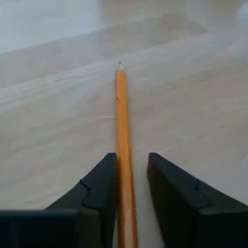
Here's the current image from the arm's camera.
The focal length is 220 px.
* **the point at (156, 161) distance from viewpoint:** 3.6 in
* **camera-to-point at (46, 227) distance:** 1.4 in
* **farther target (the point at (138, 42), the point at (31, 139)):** The point at (138, 42)
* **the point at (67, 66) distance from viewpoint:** 5.4 in
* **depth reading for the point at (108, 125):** 4.3 in
